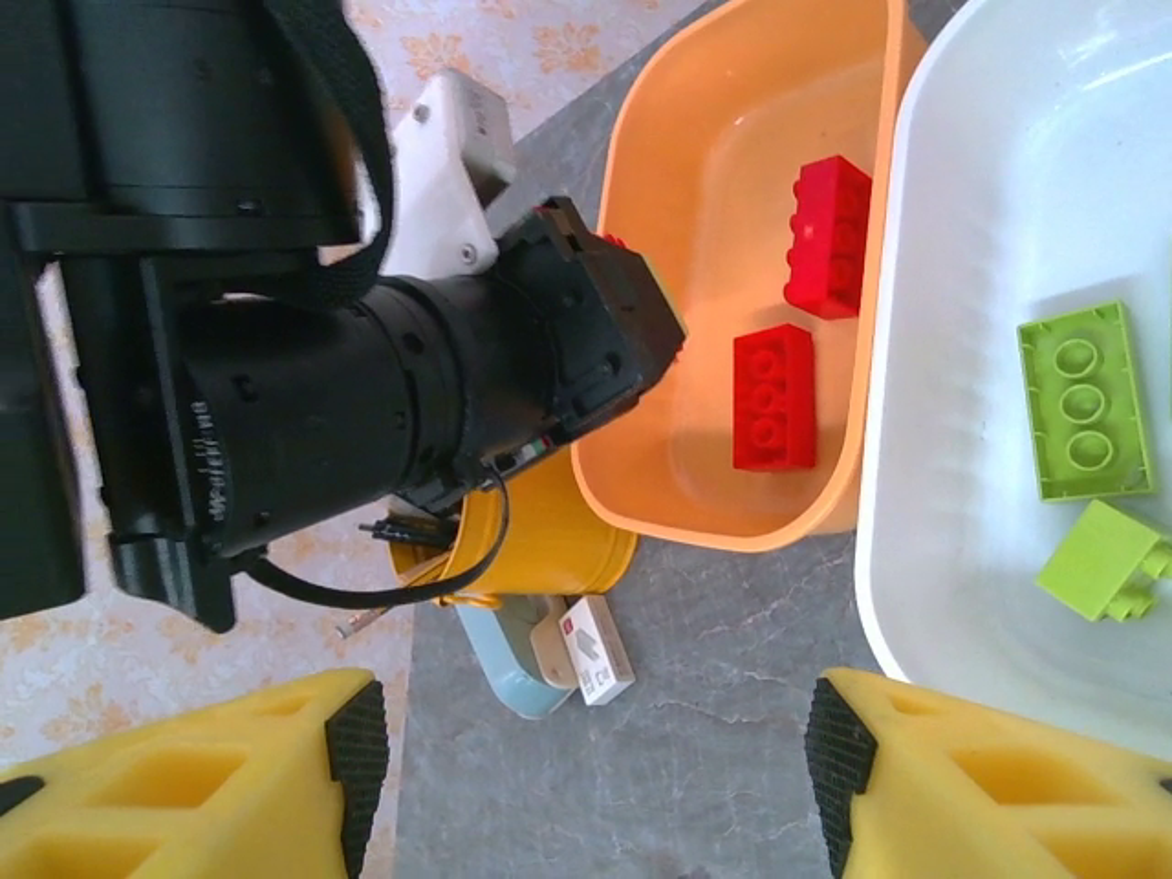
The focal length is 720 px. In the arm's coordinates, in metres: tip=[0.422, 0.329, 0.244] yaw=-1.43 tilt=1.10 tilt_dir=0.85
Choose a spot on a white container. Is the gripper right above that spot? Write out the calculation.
White container: pixel (1031, 206)
Spot straight below the gripper: (1146, 668)
Offset right in the picture ≈ -0.004 m
Offset up in the picture ≈ 0.164 m
Picture right, in the arm's axes = (cos(yaw), sin(yaw)) = (cos(-1.43), sin(-1.43)) = (0.140, -0.990)
Picture up, in the arm's axes = (-sin(yaw), cos(yaw)) = (0.990, 0.140)
Move = offset right × picture right + offset up × picture up = -0.004 × (0.140, -0.990) + 0.164 × (0.990, 0.140) = (0.162, 0.027) m
Target = tip + move = (0.422, 0.329) + (0.162, 0.027) = (0.584, 0.356) m
Length of the move = √(0.162² + 0.027²) = 0.164 m
Lined up (within 0.02 m)? 0.164 ≥ 0.02, so no
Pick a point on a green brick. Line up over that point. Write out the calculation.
Green brick: pixel (1075, 356)
Spot straight below the gripper: (1146, 668)
Offset right in the picture ≈ 0.002 m
Offset up in the picture ≈ 0.101 m
Picture right, in the arm's axes = (cos(yaw), sin(yaw)) = (cos(-1.43), sin(-1.43)) = (0.140, -0.990)
Picture up, in the arm's axes = (-sin(yaw), cos(yaw)) = (0.990, 0.140)
Move = offset right × picture right + offset up × picture up = 0.002 × (0.140, -0.990) + 0.101 × (0.990, 0.140) = (0.100, 0.012) m
Target = tip + move = (0.422, 0.329) + (0.100, 0.012) = (0.522, 0.341) m
Length of the move = √(0.100² + 0.012²) = 0.101 m
Lined up before moving (within 0.02 m)? 0.101 ≥ 0.02, so no
